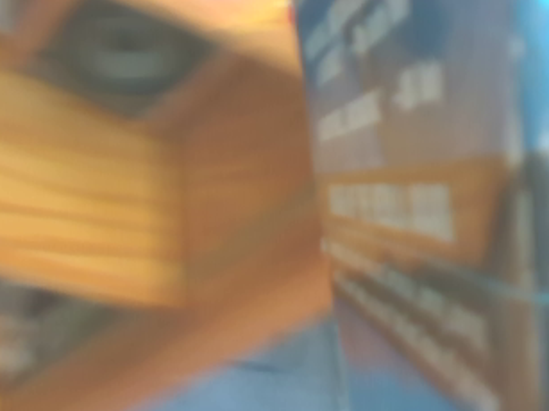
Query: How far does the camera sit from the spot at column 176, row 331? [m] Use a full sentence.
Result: Relative to the camera, the spot at column 176, row 331 sits at a depth of 0.83 m.
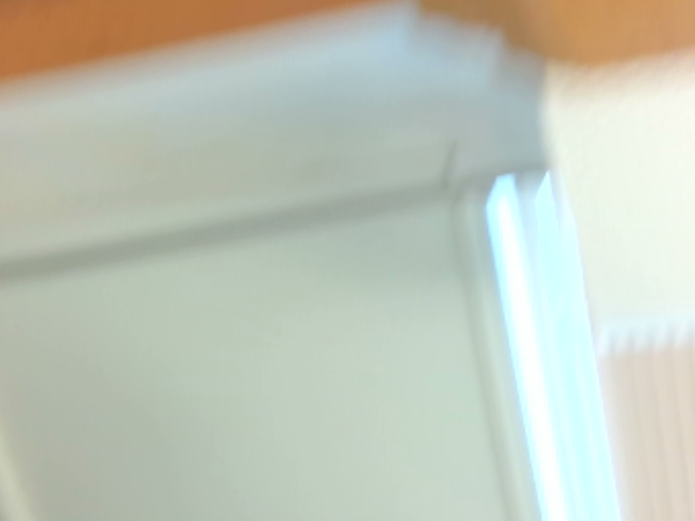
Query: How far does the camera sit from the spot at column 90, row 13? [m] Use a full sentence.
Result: Relative to the camera, the spot at column 90, row 13 sits at a depth of 0.36 m.
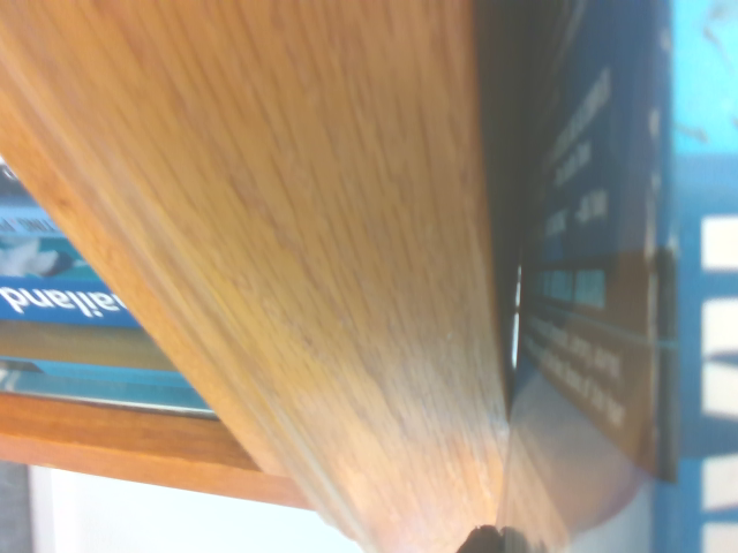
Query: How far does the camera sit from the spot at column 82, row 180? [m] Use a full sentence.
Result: Relative to the camera, the spot at column 82, row 180 sits at a depth of 0.13 m.
